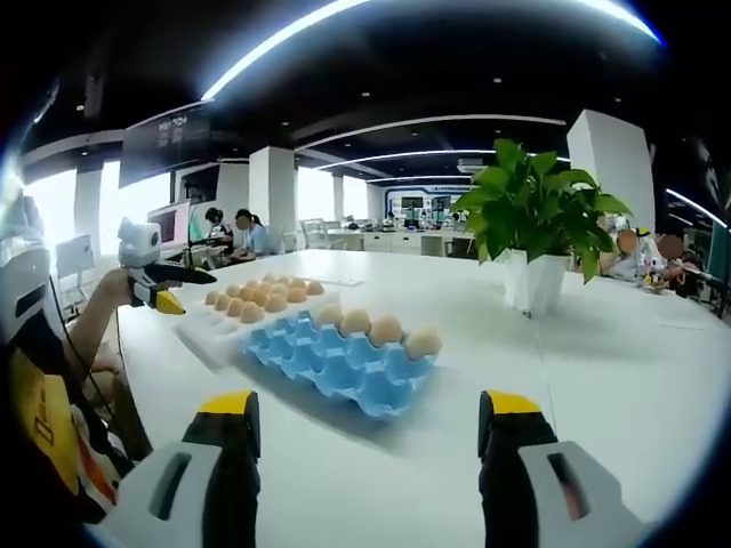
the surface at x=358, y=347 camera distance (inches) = 11
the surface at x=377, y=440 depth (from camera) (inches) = 7
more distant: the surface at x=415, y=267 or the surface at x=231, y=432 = surface at x=415, y=267
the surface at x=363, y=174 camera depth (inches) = 214
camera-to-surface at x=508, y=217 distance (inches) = 15
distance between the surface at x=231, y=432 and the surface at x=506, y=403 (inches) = 4
